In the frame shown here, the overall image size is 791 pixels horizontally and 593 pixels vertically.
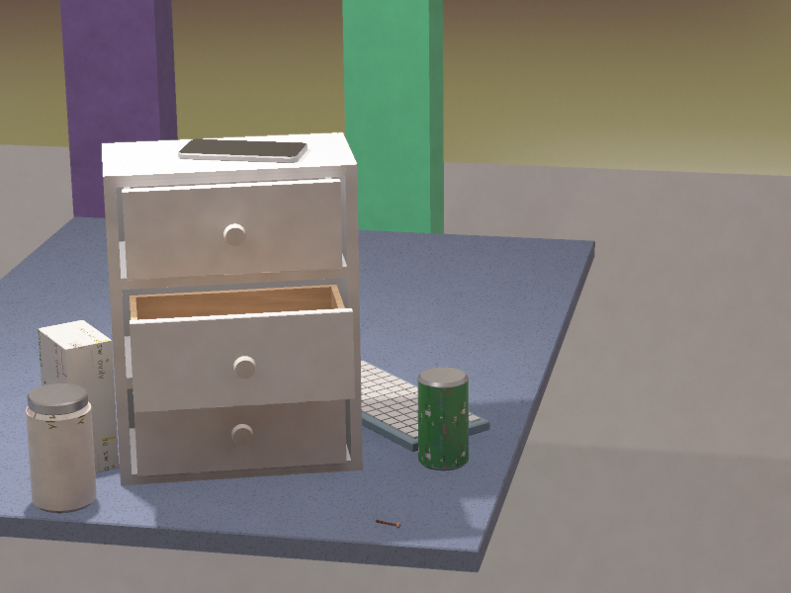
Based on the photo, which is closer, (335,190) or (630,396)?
(335,190)

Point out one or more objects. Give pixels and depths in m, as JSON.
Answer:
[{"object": "can", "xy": [443, 418], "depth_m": 2.793}, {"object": "jar", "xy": [60, 448], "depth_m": 2.675}]

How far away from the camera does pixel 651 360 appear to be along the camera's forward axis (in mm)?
5505

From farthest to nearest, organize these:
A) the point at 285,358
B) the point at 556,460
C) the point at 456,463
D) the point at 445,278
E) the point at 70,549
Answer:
the point at 556,460, the point at 70,549, the point at 445,278, the point at 456,463, the point at 285,358

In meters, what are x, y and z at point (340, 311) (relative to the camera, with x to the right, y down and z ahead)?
(-0.066, 0.019, 2.622)

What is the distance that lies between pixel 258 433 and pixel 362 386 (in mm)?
318

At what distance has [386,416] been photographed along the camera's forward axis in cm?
295.7

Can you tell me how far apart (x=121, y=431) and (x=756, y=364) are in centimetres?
298.4

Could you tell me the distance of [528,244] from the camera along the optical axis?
147.71 inches

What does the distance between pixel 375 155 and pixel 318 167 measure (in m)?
2.176

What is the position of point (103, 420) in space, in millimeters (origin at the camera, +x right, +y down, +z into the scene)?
(-378, 161, 2811)

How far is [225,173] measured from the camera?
2676mm

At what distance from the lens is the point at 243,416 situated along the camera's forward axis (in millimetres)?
2768

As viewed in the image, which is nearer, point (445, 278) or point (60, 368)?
point (60, 368)

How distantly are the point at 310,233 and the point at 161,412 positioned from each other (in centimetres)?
29.9

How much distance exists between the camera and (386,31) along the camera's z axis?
15.628 ft

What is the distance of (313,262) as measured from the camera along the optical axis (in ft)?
8.908

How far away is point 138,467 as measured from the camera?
277.1 centimetres
